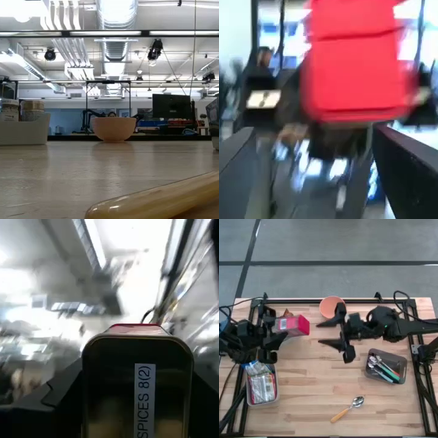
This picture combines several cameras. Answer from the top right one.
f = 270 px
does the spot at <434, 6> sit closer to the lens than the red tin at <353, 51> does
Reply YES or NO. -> NO
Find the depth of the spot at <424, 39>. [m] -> 4.095 m
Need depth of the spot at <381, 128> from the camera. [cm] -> 10.4 cm
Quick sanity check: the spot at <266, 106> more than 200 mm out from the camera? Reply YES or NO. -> YES
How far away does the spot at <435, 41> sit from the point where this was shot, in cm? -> 412.1 cm
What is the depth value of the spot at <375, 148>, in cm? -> 10.9 cm
